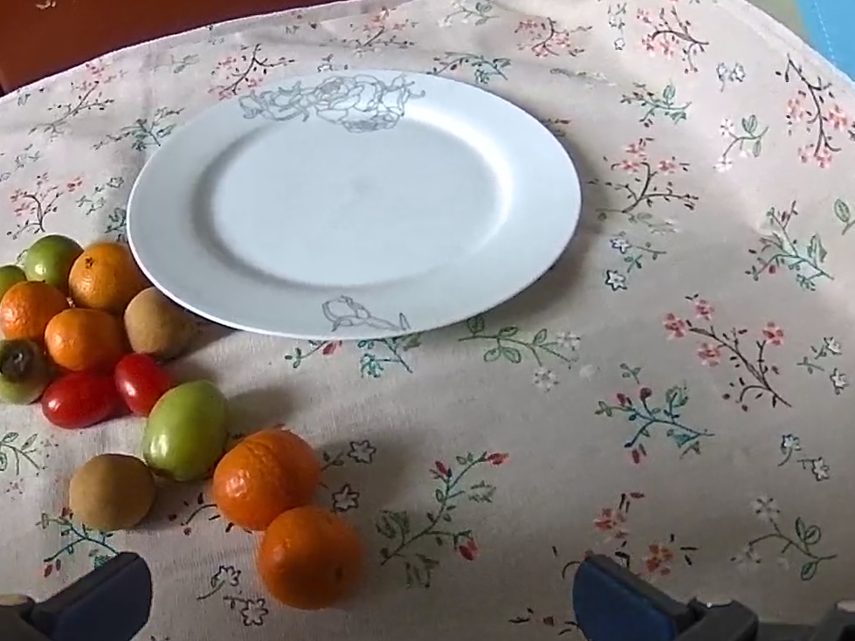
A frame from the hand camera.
Across, is the green fruit at (x=183, y=437) bigger than 5 cm?
No
The white plate at (x=328, y=204) is how far from the green fruit at (x=183, y=437)? Round it.
They're about 14 cm apart.
How far from the camera would you say the green fruit at (x=183, y=437) is? Round it.
Looks like 21 cm.
Where along the depth axis is the white plate, counting from the camera? Round it.
That's 29 cm.
